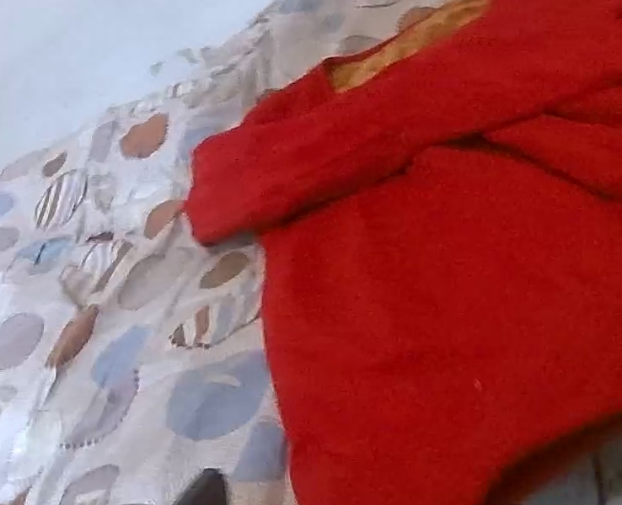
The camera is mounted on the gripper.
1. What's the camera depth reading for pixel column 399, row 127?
36.9 centimetres
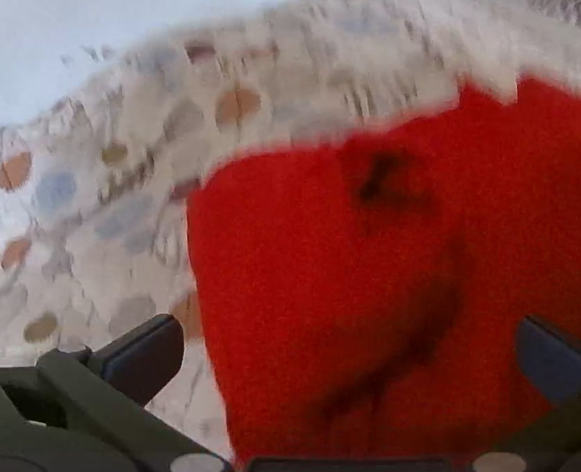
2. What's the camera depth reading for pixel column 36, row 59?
133.6 centimetres
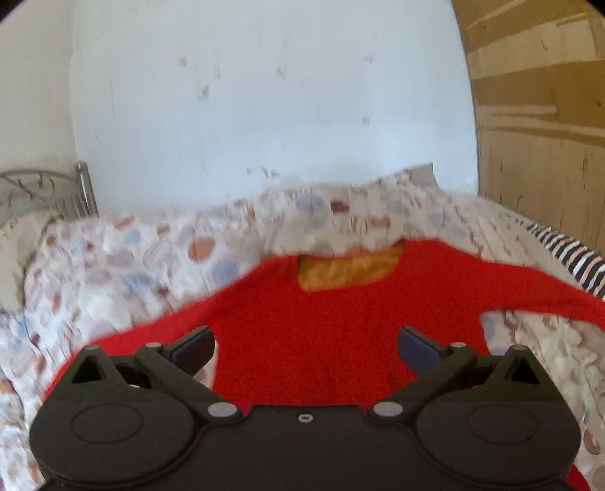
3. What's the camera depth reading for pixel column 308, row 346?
33.0 centimetres
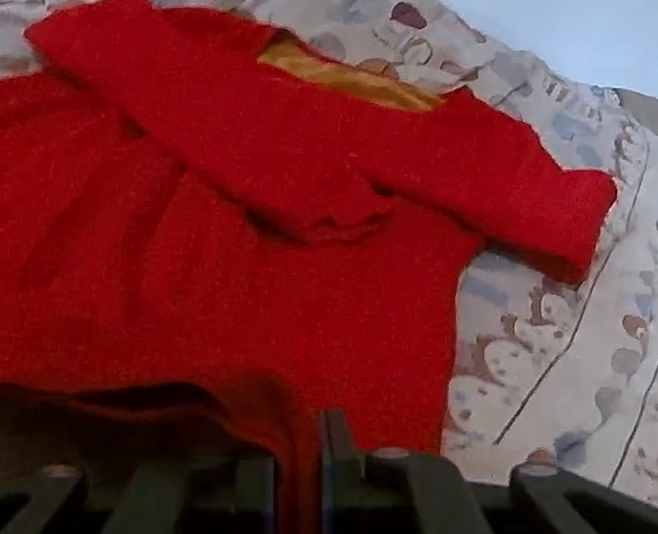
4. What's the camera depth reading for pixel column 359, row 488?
9.7 centimetres
